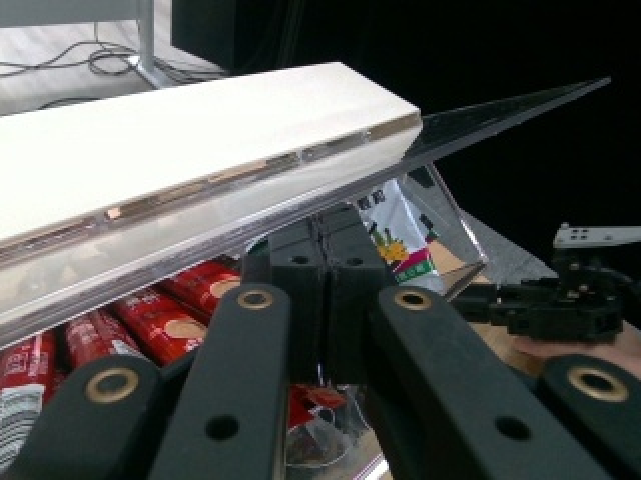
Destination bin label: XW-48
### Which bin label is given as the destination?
Bin XW-48

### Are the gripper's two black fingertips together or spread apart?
The black fingertips are together.

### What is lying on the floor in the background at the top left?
Some dark cables are lying on the pale floor.

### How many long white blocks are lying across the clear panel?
There is one long white block on the clear panel.

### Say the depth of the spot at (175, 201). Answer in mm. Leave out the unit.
155

